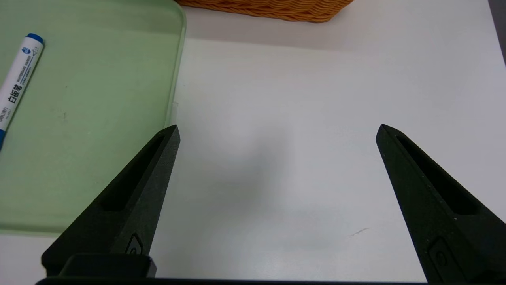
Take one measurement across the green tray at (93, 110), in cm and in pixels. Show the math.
Physical size ≈ 15.4 cm
Edge pixels: (13, 117), (168, 117)
Size in the image = 168 − 13 = 155 px
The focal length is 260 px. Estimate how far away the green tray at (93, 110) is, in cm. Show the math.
Distance = focal length × physical size ÷ size in the image = 260 × 15.4 ÷ 155 = 25.8 cm
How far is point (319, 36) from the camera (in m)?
0.320
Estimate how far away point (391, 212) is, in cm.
25.9
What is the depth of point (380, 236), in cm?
25.0
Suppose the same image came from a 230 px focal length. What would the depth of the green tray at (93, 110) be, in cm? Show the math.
Distance = focal length × physical size ÷ size in the image = 230 × 15.4 ÷ 155 = 22.9 cm
